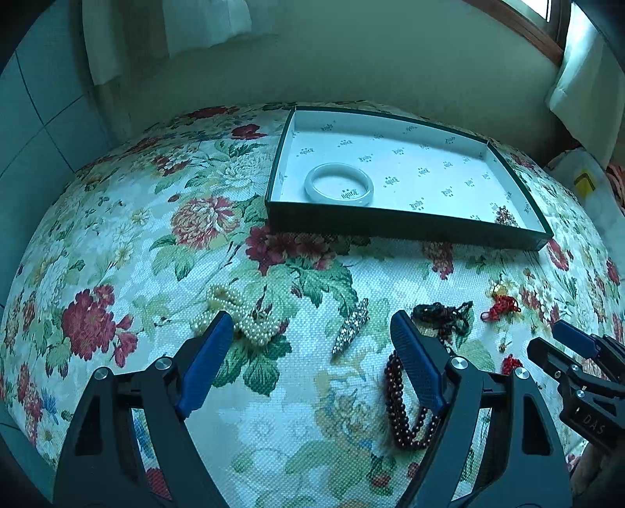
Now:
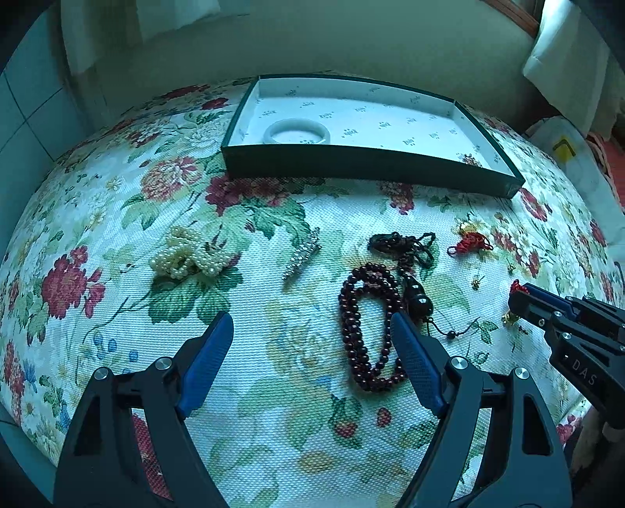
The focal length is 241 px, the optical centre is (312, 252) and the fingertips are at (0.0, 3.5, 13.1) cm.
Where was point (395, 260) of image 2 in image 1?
[436, 328]
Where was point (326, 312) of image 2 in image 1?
[371, 382]
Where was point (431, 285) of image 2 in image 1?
[465, 351]
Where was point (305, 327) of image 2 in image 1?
[351, 396]
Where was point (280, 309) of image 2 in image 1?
[328, 379]
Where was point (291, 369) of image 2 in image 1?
[337, 434]
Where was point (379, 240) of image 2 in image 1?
[423, 311]
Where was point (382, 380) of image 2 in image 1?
[417, 443]
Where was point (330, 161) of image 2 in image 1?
[376, 222]
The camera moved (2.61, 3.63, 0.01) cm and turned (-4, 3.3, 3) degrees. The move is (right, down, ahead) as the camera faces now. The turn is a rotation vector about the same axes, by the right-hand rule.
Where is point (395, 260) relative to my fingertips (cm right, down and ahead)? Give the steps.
Same point in image 1: (436, 328)
Lens distortion: too large to triangulate
Estimated depth ~ 16.9 cm
Right of the camera ~ 6.1 cm
Down from the camera ~ 0.5 cm
From the fingertips = (right, down, depth) - fingertips = (6.1, 0.5, 16.9) - (0.0, 3.5, 13.1) = (6.1, -3.0, 3.8) cm
Between the fingers? no
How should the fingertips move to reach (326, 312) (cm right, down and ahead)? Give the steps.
Same point in image 1: (371, 382)
Lens distortion: too large to triangulate
Estimated depth ~ 14.6 cm
Right of the camera = (x - centre x) * depth / focal length = (326 - 312) * 14.6 / 241 = 0.8 cm
Down from the camera = (y - centre y) * depth / focal length = (312 - 252) * 14.6 / 241 = 3.6 cm
From the fingertips = (right, down, depth) - fingertips = (0.8, 3.6, 14.6) - (0.0, 3.5, 13.1) = (0.8, 0.1, 1.5) cm
Between the fingers? maybe
